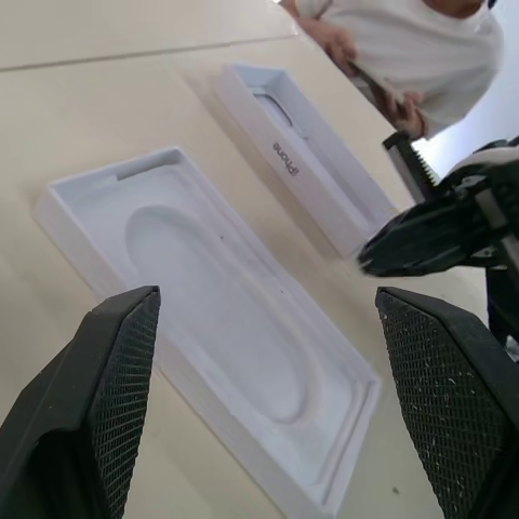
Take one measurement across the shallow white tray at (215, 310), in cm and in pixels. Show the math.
True size ≈ 18.9 cm
Edges: (94, 171), (352, 468)
Size in the image = √((352 − 94)² + (468 − 171)²) = 393 px
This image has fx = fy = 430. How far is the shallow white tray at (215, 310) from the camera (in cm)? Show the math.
Depth = focal length × true size ÷ size in the image = 430 × 18.9 ÷ 393 = 20.7 cm
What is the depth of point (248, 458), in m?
0.179
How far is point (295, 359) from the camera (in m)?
0.233
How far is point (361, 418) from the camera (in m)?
0.232
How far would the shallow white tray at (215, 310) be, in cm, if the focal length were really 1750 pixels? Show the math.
Depth = focal length × true size ÷ size in the image = 1750 × 18.9 ÷ 393 = 84.2 cm
